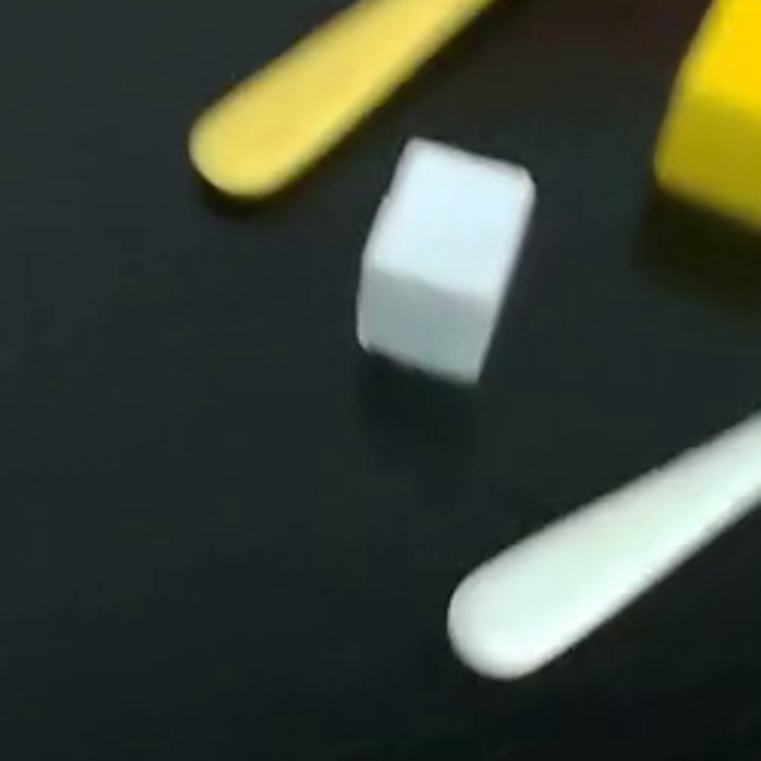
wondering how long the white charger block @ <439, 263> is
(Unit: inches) 1.7
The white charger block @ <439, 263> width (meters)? 0.029
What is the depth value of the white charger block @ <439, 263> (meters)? 0.360
